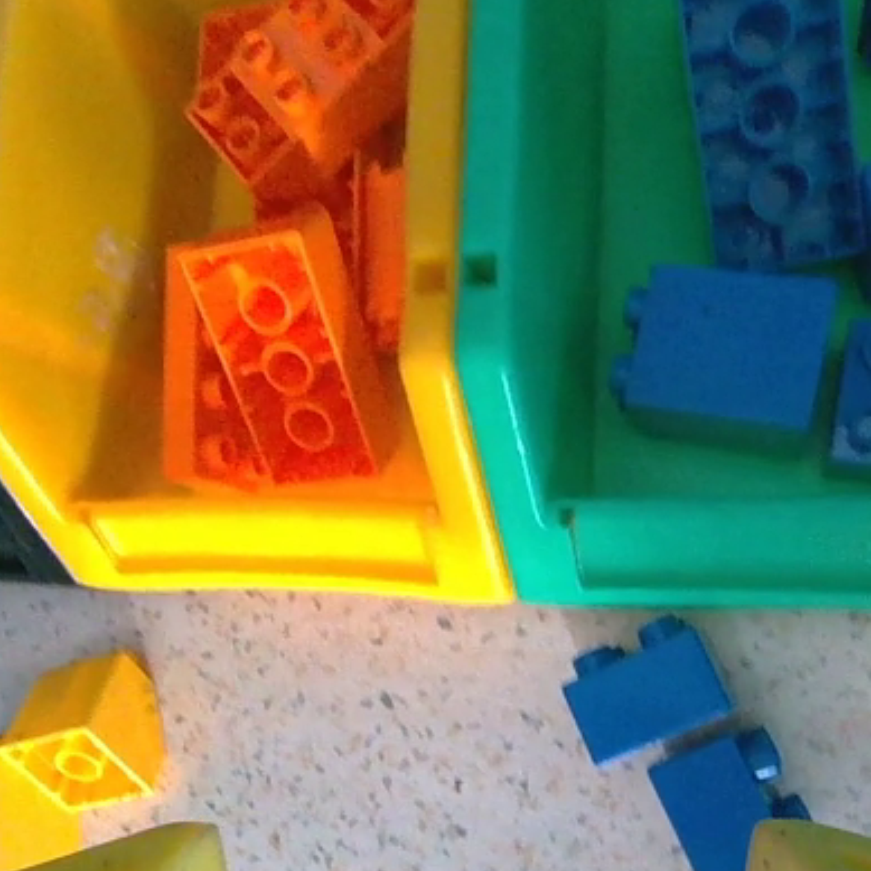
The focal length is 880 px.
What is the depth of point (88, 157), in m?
0.22
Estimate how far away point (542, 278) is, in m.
0.17
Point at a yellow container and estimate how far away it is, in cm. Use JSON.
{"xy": [92, 173], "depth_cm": 22.2}
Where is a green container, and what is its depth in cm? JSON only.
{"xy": [581, 175], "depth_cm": 20.2}
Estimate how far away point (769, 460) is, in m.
0.20
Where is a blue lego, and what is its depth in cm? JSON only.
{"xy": [764, 52], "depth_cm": 18.2}
